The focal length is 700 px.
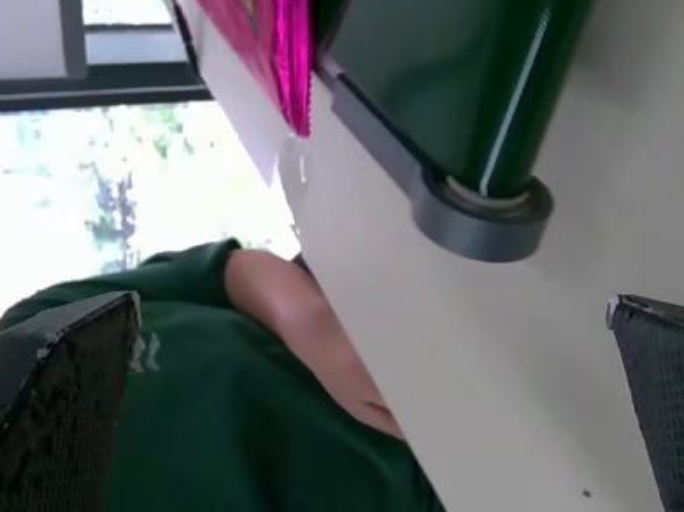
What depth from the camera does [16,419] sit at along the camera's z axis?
62 mm

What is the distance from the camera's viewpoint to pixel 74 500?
0.247 feet

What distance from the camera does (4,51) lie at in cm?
98.6

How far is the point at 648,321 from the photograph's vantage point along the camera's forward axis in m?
0.09

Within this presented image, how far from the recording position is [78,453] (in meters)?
0.08

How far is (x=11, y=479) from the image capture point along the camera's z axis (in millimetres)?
61

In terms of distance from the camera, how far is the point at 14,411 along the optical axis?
63 millimetres

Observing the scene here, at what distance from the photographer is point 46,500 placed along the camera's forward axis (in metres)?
0.07

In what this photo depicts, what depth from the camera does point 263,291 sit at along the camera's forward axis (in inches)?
29.81
